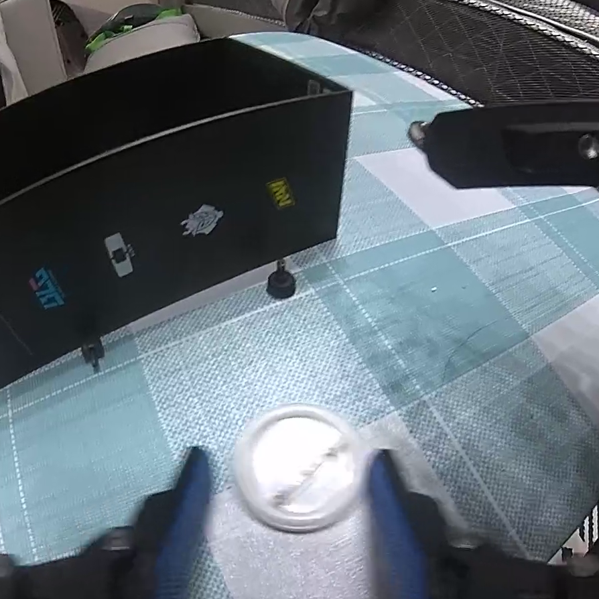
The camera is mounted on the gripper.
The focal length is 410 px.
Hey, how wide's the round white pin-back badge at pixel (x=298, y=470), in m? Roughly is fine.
~0.04 m

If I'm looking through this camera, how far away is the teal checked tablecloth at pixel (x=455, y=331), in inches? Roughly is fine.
~6 in

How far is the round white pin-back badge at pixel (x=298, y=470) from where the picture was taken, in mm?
~119 mm

